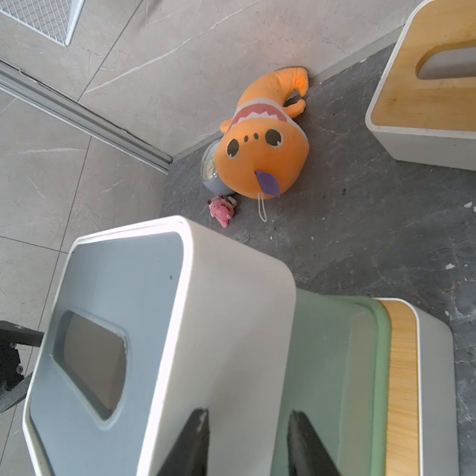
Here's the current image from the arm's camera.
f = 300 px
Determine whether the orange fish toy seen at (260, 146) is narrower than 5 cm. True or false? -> false
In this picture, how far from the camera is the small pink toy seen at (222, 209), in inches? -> 19.5 in
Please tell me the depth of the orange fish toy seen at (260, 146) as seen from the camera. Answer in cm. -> 36.3 cm
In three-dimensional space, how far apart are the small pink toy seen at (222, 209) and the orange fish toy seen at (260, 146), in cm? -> 15.4 cm
